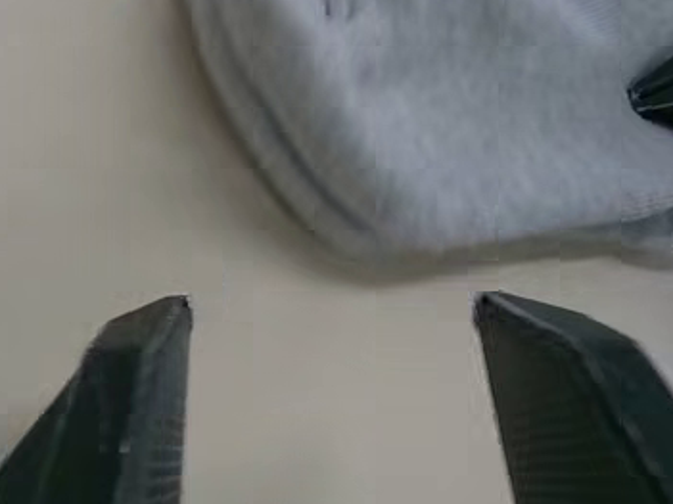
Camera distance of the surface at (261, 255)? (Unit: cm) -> Around 14.1 centimetres.
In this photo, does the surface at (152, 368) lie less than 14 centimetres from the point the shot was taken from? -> Yep.
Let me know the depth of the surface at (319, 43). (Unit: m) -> Around 0.144 metres.
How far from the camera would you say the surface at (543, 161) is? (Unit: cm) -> Around 18.0 centimetres.
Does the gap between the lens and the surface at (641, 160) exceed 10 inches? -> Nope.
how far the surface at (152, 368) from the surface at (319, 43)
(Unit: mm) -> Around 90 millimetres.
